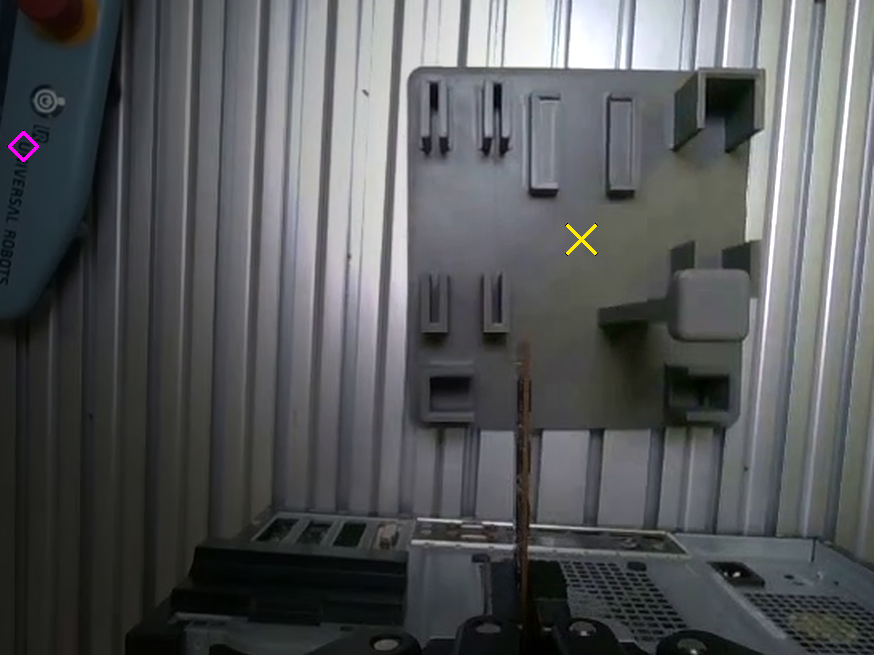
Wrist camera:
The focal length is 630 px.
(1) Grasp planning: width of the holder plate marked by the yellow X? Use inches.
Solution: 7.8 in
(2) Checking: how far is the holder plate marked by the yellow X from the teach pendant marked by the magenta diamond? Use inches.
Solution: 12.4 in
